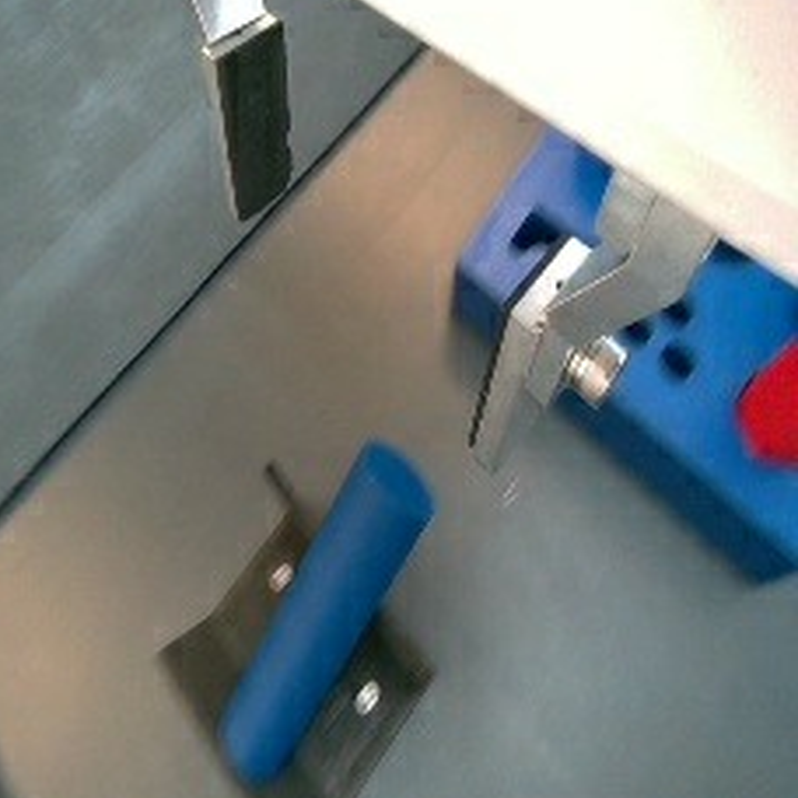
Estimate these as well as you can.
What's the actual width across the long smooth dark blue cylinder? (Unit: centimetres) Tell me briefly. Looks like 3.7 centimetres.
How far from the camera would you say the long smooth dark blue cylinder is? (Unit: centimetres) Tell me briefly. Estimated at 23.7 centimetres.
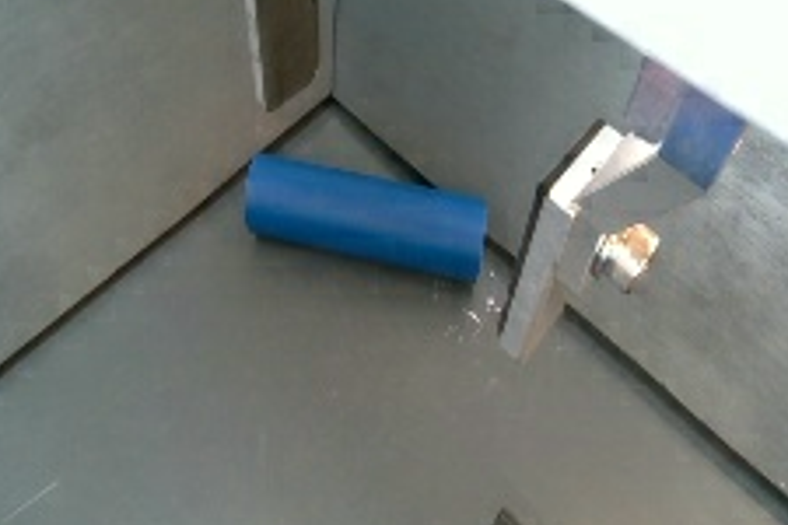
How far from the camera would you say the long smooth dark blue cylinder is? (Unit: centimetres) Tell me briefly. Estimated at 33.6 centimetres.
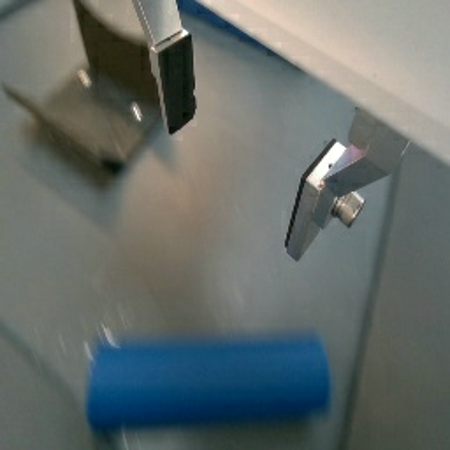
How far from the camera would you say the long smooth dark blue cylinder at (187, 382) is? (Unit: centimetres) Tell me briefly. Estimated at 16.7 centimetres.
